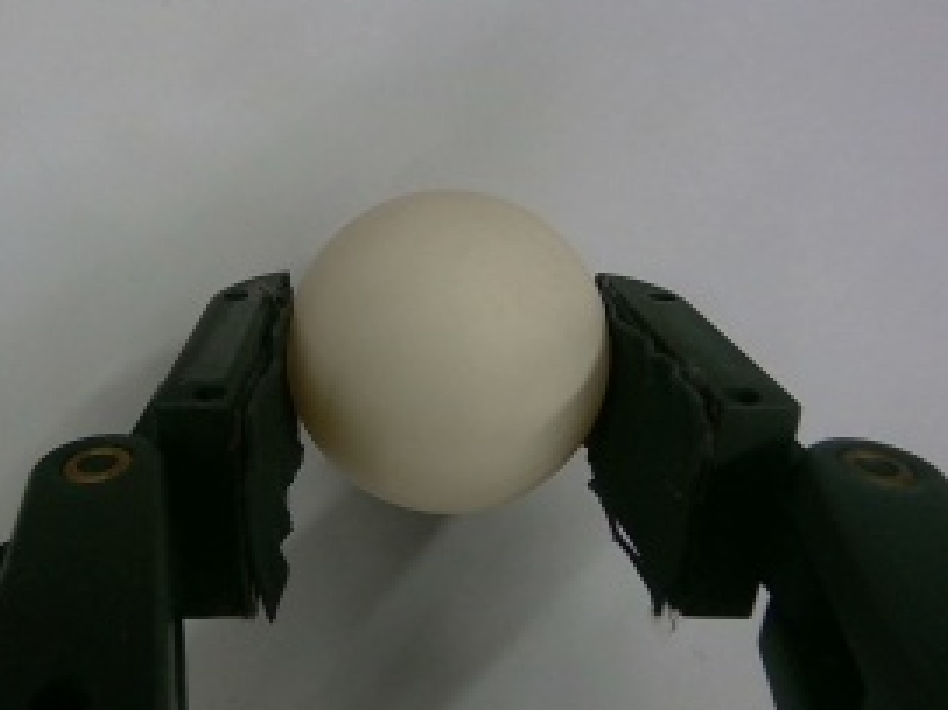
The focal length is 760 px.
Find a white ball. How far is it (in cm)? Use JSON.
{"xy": [449, 330], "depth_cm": 7.2}
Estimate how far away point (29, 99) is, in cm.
15.8
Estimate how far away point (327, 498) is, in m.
0.13
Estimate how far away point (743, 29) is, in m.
0.16
